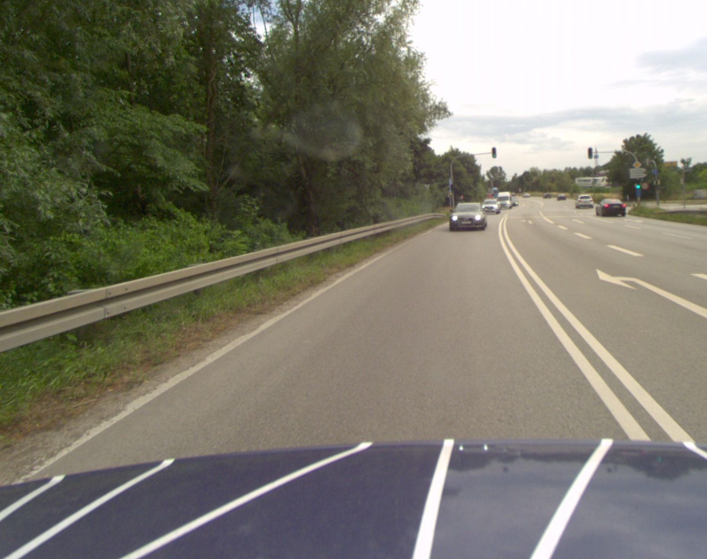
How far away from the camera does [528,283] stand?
891 centimetres

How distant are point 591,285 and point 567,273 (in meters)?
1.48

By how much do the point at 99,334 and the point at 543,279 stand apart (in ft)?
24.4

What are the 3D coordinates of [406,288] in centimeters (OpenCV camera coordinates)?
(111, 17, 915)

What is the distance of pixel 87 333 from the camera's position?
504cm

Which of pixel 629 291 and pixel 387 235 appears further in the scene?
pixel 387 235

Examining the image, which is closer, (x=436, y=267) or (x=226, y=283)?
(x=226, y=283)

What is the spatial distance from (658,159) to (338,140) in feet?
215

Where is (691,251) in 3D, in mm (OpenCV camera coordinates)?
(10337, -720, 12573)

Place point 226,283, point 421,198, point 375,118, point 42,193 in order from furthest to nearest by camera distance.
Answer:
1. point 421,198
2. point 375,118
3. point 42,193
4. point 226,283

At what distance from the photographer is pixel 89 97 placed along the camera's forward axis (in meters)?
12.3

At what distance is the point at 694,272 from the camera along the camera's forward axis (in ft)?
29.8

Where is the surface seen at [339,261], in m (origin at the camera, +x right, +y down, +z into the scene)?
(-0.22, -0.45, 11.54)

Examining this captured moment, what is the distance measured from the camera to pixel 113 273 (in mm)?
9103

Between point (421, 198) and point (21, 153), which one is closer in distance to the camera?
point (21, 153)

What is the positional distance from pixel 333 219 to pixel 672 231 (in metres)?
15.9

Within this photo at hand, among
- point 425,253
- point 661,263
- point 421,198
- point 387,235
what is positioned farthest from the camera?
point 421,198

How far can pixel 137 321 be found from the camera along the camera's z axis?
5694 mm

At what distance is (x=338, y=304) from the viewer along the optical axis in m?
8.09

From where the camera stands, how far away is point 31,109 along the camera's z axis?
9.88m

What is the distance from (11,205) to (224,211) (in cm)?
1110

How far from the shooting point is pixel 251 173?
23.0m

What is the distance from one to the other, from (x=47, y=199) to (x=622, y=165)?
7483 cm
